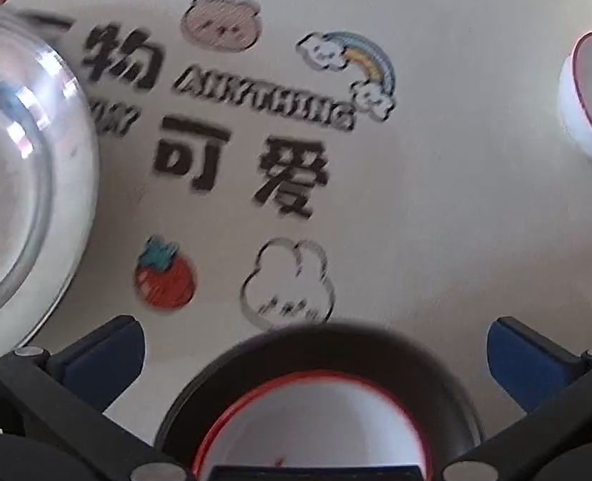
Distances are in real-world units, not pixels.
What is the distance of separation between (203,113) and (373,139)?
0.082 metres

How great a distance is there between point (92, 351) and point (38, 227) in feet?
0.336

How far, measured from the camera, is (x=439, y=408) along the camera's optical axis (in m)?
0.182

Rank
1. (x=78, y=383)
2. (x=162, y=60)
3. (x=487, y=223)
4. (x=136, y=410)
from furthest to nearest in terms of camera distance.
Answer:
1. (x=487, y=223)
2. (x=162, y=60)
3. (x=136, y=410)
4. (x=78, y=383)

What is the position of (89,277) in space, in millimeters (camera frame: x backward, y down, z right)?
(-211, 16, -86)

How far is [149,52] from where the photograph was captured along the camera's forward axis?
0.769 ft

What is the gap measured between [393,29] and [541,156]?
0.358 ft

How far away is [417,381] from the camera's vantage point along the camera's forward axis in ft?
0.599

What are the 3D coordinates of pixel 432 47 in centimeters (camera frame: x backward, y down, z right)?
(-27.1, -10.5, 7.5)

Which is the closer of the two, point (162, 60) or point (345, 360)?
point (345, 360)

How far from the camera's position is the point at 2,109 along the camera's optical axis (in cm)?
20.0

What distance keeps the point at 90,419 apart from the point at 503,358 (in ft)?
0.325

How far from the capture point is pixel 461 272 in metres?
0.249

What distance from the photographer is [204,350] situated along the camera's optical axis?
0.710 feet

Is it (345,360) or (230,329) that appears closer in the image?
(345,360)

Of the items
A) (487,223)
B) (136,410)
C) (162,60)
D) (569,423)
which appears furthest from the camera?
(487,223)

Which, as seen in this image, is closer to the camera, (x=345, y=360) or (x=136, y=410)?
(x=345, y=360)

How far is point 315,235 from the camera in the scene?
0.237m

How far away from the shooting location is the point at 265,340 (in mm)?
174

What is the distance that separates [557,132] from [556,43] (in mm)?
65

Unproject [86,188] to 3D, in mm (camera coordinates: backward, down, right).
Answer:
(-184, -18, -77)

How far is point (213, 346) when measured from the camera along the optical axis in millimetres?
218

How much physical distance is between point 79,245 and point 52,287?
0.018m
